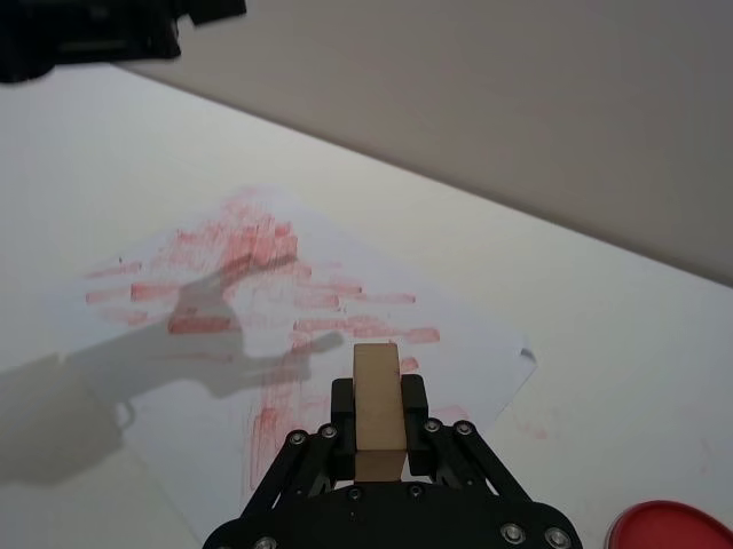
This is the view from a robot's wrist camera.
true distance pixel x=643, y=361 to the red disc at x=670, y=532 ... 11 cm
